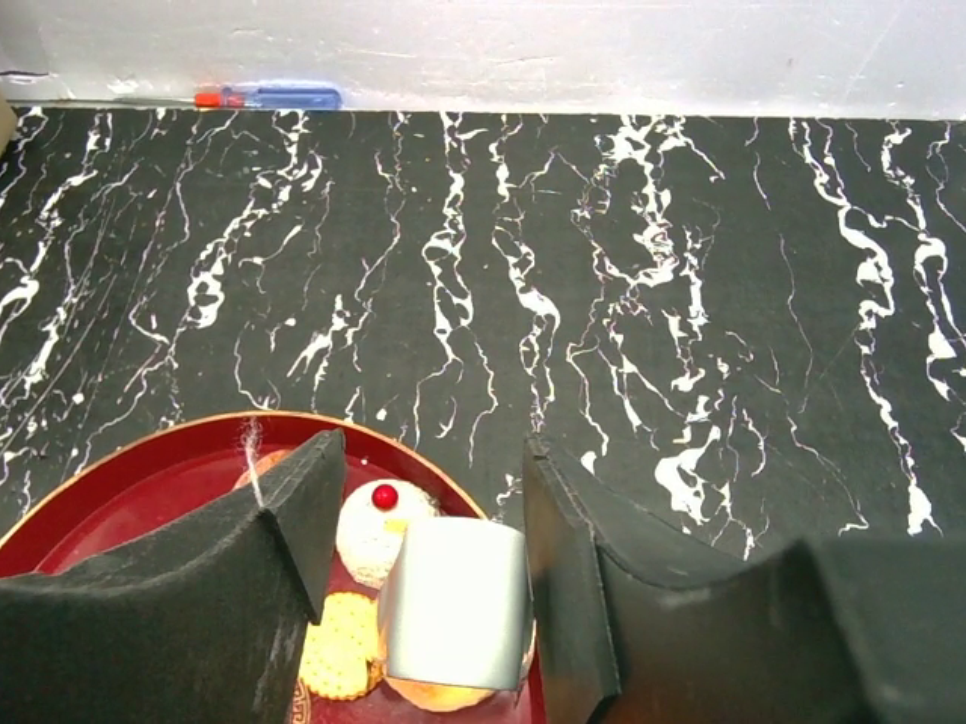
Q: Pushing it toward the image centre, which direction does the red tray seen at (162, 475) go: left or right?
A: right
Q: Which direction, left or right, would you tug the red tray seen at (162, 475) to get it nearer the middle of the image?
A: right
